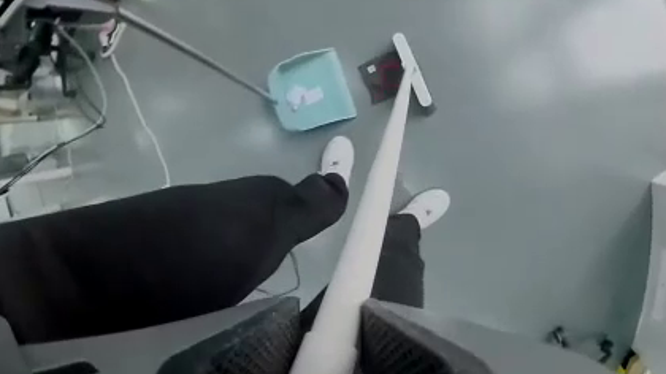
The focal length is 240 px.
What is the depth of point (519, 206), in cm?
71.4
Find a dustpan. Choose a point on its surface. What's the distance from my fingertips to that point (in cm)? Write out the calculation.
Where the fingertips would meet: at (313, 293), depth ≈ 10.7 cm
Dustpan: at (308, 87), depth ≈ 81.8 cm
Forward = object depth - fingertip depth = 81.8 - 10.7 = 71.1 cm
Right of the fingertips ≈ -6.4 cm
Down from the fingertips ≈ -38.6 cm
Total distance = sqrt(forward^2 + right^2 + down^2) = sqrt(71.1^2 + (-6.4)^2 + (-38.6)^2) = 81.2 cm
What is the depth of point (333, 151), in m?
0.805
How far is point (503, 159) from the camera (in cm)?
70.2
